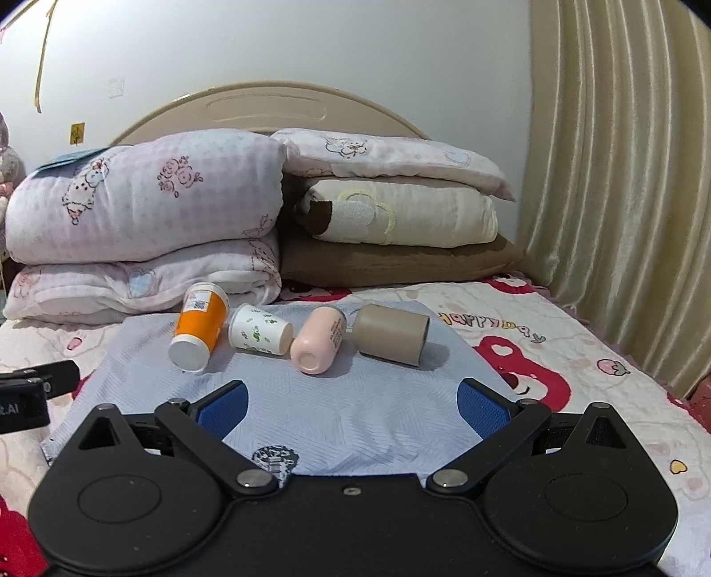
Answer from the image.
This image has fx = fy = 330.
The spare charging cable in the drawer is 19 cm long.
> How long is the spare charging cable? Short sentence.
The spare charging cable is 19 cm long.
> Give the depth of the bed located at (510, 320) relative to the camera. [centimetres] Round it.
68 centimetres
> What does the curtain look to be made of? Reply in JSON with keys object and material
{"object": "curtain", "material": "fabric"}
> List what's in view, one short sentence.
There's a bed with a headboard, folded bedding, a light blue cloth, four cup-like containers lying on it, a curtain and the black gripper with blue pads.
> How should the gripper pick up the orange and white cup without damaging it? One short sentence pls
Close gently around its side and use light force, since a cup like that could crush easily.
